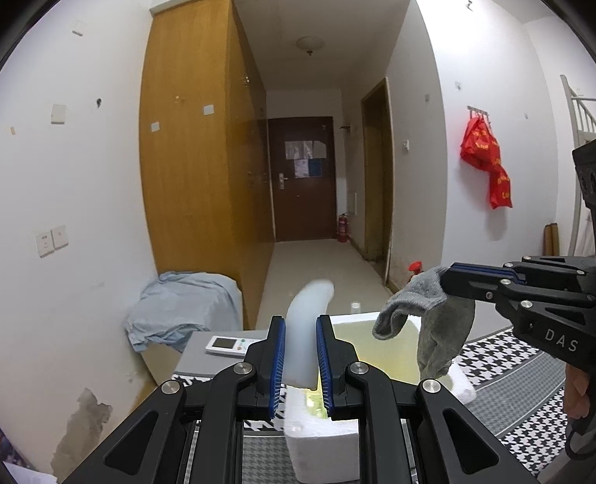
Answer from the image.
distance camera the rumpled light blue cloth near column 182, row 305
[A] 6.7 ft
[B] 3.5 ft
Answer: B
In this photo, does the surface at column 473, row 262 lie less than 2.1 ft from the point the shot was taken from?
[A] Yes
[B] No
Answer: B
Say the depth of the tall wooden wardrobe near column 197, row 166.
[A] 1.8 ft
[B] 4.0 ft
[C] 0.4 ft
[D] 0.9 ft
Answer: B
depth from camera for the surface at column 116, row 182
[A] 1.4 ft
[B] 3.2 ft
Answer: B
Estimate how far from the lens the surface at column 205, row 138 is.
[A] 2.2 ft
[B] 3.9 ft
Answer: B
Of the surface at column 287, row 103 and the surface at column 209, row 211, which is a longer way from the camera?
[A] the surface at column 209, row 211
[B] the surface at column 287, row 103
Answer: B
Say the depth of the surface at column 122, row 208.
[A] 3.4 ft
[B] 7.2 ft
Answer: A
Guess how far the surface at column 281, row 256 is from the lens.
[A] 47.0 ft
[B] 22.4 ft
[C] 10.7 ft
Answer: C
